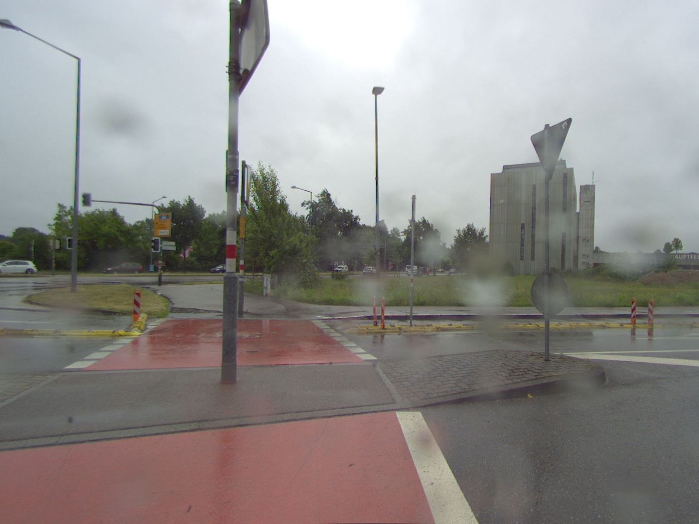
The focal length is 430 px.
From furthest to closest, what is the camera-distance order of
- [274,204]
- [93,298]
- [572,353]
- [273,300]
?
[274,204]
[273,300]
[93,298]
[572,353]

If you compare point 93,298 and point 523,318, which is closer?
point 523,318

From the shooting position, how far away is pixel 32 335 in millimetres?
8390

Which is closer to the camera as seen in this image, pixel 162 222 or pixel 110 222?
pixel 162 222

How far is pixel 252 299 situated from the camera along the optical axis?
197 inches

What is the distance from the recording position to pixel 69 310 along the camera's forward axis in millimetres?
12998

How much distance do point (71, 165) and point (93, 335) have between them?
13134 millimetres

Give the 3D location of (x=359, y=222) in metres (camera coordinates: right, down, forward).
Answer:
(1.33, -4.69, 53.50)

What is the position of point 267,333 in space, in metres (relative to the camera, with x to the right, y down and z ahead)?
(-4.01, 3.36, 21.39)

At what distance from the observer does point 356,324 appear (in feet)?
34.3

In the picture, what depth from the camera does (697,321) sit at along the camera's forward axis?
12.2m

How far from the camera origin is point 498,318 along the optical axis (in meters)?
12.6

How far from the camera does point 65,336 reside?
27.7ft

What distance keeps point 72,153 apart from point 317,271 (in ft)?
41.2

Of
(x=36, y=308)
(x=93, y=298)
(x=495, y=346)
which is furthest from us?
(x=93, y=298)

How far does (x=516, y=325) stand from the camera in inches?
431

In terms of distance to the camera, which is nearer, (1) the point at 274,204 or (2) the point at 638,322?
(2) the point at 638,322

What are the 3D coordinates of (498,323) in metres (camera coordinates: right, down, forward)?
(3.88, 1.54, 10.96)

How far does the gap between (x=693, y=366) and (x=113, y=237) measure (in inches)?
2477

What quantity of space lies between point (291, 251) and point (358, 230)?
32.7 m

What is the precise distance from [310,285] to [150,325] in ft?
36.3

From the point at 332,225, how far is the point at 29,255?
3737 cm

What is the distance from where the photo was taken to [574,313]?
1483 cm
